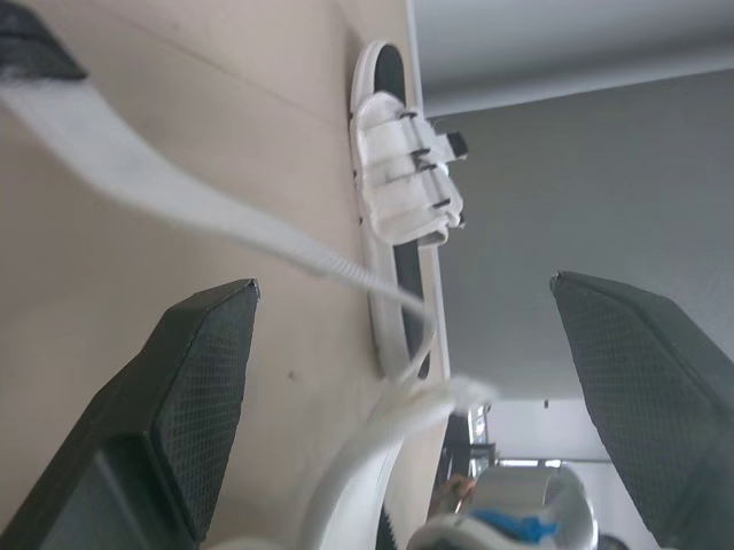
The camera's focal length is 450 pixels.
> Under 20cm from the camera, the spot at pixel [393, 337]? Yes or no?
no
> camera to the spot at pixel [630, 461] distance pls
7.5cm
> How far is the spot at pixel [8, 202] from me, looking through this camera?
9.2cm
